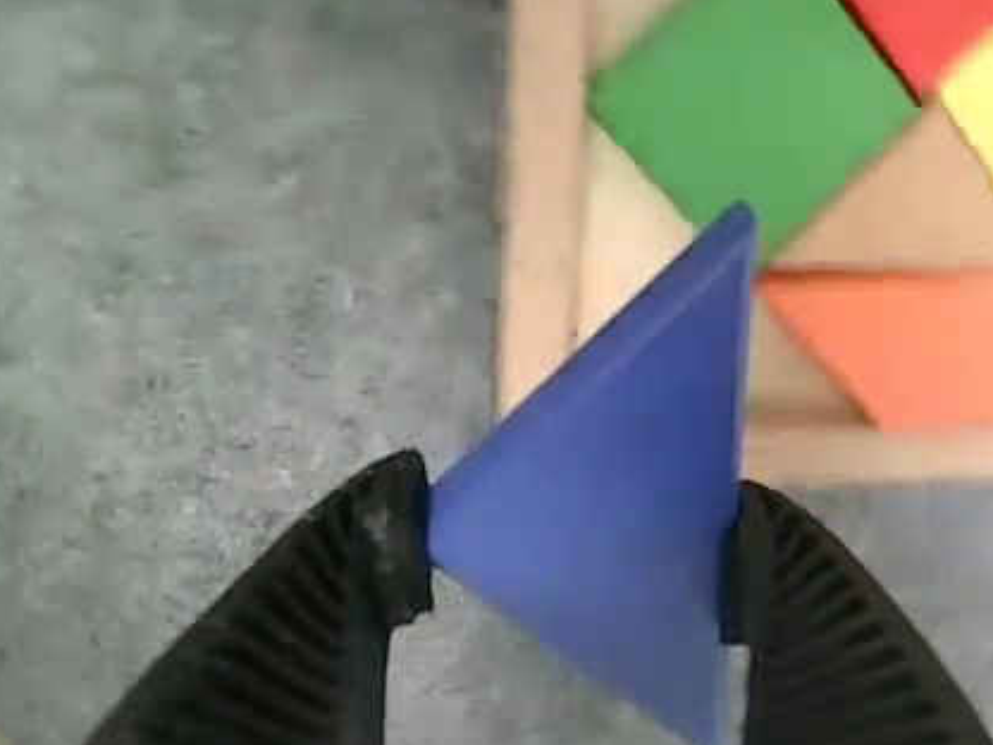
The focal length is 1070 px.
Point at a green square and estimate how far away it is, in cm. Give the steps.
Position in the image: (755, 87)
Endpoints: (659, 187), (844, 10)
Apparent size = sqrt((844 - 659)**2 + (187 - 10)**2) = 256 px
Actual size ~ 3.6 cm
Distance = focal length * actual size / apparent size = 1070 * 3.6 / 256 = 15.0 cm
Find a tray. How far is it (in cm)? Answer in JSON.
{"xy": [545, 122], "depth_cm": 15.2}
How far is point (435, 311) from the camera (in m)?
0.167
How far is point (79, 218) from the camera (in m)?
0.153
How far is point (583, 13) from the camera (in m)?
0.150
